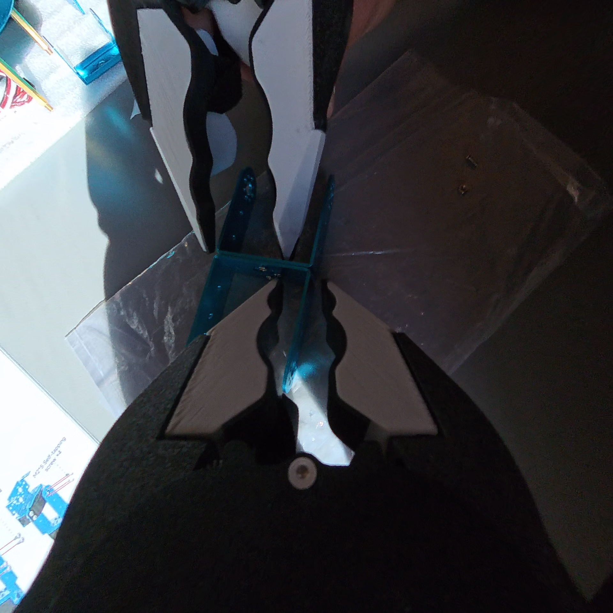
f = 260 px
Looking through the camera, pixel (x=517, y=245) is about 6 inches away.
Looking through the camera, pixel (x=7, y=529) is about 6 inches away.
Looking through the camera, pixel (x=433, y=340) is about 6 inches away.
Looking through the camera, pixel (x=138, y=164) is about 8 inches away.
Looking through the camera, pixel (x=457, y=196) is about 6 inches away.
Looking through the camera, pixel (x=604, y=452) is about 5 inches away.
